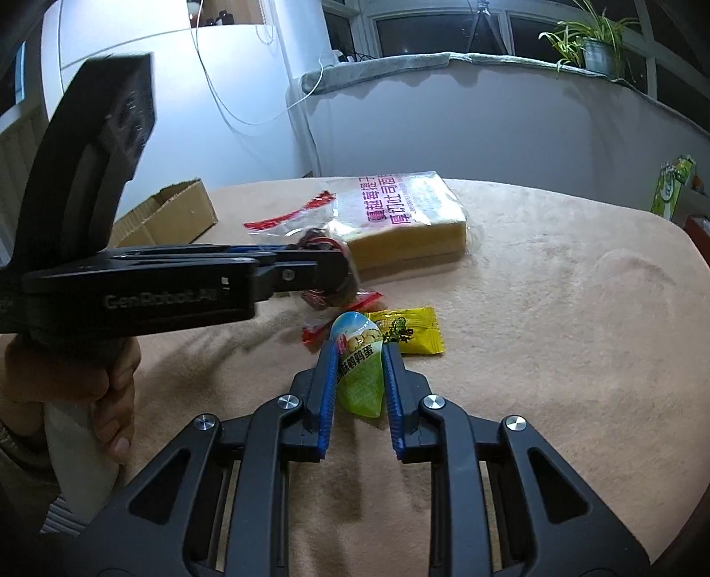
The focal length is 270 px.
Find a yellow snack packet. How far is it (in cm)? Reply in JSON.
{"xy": [410, 327], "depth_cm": 14.4}
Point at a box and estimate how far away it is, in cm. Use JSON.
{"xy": [176, 215], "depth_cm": 27.2}
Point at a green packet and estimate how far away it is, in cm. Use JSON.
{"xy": [356, 335], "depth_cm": 12.6}
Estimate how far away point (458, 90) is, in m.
0.523
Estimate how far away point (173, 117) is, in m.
0.381
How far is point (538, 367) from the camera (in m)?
0.116
